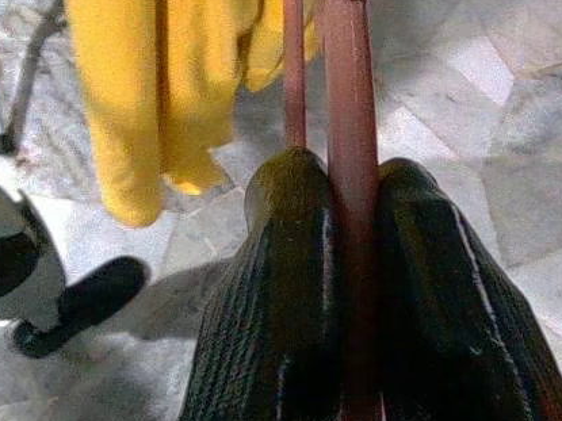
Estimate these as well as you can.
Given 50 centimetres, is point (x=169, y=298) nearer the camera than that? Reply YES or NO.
NO
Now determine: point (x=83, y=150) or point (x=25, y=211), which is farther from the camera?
point (x=83, y=150)
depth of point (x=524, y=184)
80.8 centimetres
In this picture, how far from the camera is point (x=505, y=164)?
81.9 centimetres
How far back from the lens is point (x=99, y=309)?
75.1 centimetres
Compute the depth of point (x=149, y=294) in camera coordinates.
77.4 centimetres
